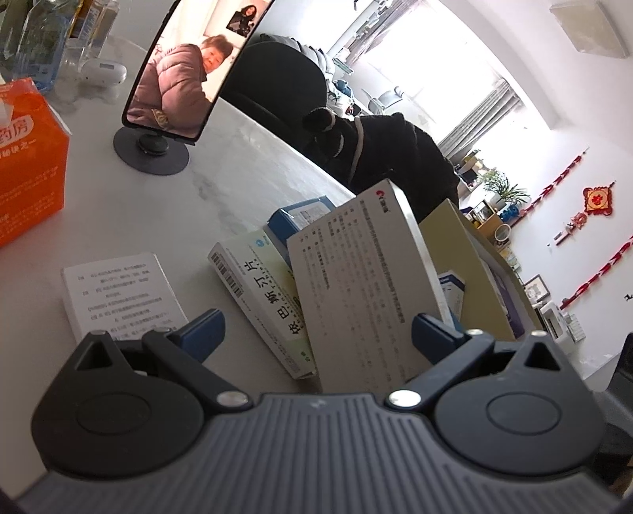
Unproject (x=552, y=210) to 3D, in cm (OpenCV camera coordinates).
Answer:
(261.0, -40.6, 254.9)

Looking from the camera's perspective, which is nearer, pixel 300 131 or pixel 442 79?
pixel 300 131

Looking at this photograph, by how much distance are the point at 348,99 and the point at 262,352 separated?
309.5 cm

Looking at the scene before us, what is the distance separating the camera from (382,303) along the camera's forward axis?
0.17m

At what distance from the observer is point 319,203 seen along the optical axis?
34.8cm

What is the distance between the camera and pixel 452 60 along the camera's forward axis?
11.611 feet

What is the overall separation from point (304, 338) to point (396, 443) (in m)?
0.16

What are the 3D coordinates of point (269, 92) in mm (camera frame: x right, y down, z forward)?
(-183, -561, 964)

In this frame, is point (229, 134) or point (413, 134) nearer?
point (229, 134)

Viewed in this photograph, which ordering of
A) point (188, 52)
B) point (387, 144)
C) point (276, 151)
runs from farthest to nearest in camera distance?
point (387, 144) → point (276, 151) → point (188, 52)

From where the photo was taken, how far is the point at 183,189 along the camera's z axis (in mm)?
246

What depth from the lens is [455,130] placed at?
4.16m

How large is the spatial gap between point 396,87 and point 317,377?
4.51 m

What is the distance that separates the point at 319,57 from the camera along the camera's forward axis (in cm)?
214.3

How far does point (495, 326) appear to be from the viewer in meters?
0.24

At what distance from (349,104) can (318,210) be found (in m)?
2.88

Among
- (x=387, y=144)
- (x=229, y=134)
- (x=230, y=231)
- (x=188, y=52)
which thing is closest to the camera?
(x=188, y=52)

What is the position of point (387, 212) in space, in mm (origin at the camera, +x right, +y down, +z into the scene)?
(43, -21, 187)

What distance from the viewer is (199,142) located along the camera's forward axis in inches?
12.17

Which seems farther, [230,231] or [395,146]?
[395,146]

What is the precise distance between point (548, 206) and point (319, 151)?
3.14 metres

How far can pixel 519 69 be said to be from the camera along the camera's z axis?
2.74 metres

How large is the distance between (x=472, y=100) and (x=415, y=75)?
1006mm
